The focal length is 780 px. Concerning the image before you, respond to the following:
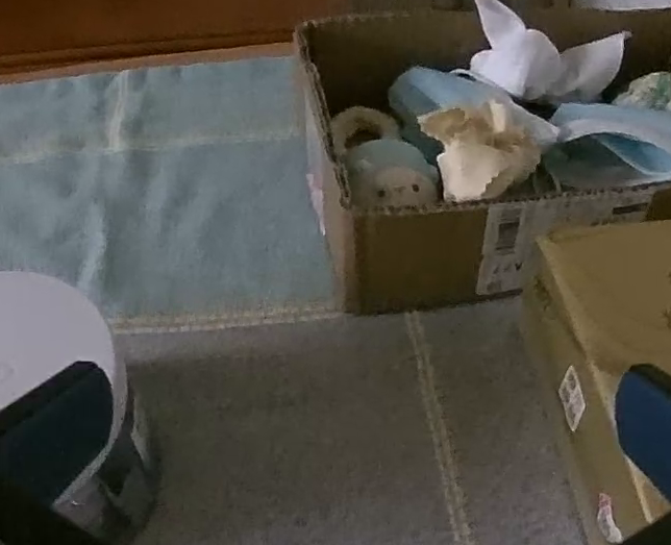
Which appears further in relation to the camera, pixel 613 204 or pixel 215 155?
pixel 215 155

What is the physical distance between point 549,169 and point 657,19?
5.26 inches

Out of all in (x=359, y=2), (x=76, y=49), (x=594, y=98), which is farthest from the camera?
(x=359, y=2)

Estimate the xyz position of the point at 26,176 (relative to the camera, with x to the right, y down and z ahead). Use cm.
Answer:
(-17.4, -5.1, 40.9)

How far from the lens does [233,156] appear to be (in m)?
0.416

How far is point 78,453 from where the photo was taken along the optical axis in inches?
4.93

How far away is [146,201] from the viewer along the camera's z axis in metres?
0.395

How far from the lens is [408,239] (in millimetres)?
307

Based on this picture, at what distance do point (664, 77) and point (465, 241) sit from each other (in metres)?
0.167

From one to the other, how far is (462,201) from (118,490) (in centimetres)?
16.9

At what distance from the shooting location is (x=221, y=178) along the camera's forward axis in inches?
15.99

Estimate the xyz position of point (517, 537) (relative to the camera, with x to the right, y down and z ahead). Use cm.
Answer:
(6.6, 10.0, 27.2)

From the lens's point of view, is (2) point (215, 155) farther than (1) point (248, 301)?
Yes

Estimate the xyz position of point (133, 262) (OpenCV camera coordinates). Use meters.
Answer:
(-0.098, -0.004, 0.367)

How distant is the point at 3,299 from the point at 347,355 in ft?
0.473

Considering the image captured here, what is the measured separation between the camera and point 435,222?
0.301 m

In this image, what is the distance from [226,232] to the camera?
0.380 meters

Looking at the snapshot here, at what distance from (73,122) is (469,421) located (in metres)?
0.290

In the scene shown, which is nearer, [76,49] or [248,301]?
[248,301]

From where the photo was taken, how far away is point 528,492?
0.284m

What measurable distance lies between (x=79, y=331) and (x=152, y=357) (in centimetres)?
7.9

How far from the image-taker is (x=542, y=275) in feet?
0.964

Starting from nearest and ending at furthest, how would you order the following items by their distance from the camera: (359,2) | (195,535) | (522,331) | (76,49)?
1. (195,535)
2. (522,331)
3. (76,49)
4. (359,2)
